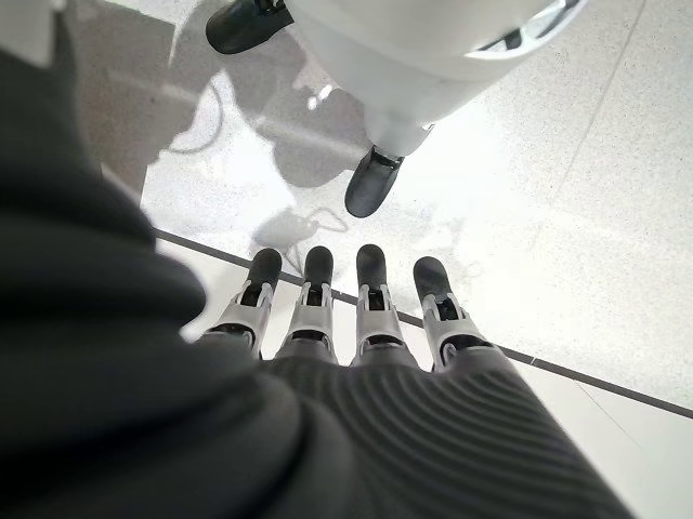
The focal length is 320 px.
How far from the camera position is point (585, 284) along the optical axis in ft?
1.88

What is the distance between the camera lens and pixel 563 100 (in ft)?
1.69

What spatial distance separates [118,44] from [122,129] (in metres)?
0.14

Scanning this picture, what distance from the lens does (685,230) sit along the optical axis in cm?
53.6

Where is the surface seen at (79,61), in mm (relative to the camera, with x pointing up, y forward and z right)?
(358, 573, -427)

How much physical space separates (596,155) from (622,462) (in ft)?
1.49

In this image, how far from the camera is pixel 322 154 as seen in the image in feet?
1.85

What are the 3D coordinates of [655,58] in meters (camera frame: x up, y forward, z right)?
(0.317, 0.485, 0.527)

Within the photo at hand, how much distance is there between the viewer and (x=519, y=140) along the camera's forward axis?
0.53 metres

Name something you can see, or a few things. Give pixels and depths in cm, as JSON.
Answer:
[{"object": "floor", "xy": [563, 216], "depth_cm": 55.3}]

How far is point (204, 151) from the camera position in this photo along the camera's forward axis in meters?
0.59

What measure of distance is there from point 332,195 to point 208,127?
9.92 inches

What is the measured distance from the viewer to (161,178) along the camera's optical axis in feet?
1.98

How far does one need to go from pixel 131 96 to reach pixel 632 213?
0.89m

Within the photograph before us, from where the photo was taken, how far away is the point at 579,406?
1.391 feet
